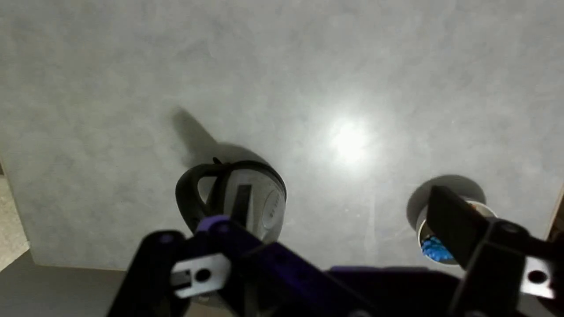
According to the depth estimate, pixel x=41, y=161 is 724 mm from the camera.
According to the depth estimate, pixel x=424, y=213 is 657 mm from the camera.
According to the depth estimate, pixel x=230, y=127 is 660 mm from the camera.
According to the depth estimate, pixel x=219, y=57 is 608 mm from the camera.
